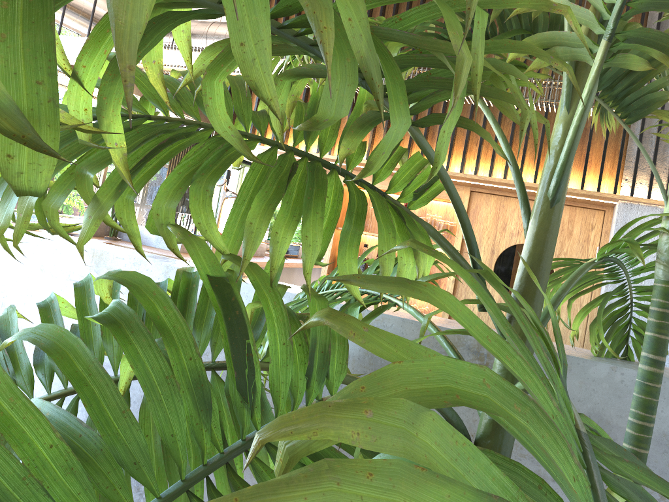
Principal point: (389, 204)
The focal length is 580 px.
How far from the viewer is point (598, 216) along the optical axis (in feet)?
13.8

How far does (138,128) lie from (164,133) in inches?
1.7

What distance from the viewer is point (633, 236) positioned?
1.76 metres

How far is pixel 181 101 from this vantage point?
1.15 m

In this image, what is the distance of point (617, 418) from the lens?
2.20m

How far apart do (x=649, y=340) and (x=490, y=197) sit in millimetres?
2957

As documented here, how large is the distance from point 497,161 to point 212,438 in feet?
11.4

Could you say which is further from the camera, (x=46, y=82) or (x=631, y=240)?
(x=631, y=240)

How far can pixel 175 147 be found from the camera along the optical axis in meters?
1.02

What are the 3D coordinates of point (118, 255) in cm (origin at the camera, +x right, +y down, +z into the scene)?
(-139, 26, 297)

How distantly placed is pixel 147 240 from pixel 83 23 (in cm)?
382

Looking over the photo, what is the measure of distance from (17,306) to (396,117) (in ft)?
10.9

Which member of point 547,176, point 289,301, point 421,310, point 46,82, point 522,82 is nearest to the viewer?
point 46,82

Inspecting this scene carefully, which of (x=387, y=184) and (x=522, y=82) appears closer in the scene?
(x=522, y=82)

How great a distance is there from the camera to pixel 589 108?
1174 mm

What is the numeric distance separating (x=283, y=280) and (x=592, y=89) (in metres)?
6.58

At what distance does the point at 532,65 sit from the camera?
1.23 m

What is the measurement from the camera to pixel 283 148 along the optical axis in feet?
3.78

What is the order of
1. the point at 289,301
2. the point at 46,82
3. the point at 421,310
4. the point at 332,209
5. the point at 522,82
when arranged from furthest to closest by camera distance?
the point at 421,310
the point at 289,301
the point at 522,82
the point at 332,209
the point at 46,82

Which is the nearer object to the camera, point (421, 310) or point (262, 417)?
point (262, 417)

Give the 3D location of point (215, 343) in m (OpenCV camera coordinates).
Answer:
(-0.36, 0.29, 1.19)

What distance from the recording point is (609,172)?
12.4 feet

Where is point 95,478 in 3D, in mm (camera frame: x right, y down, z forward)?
(-332, 309, 655)
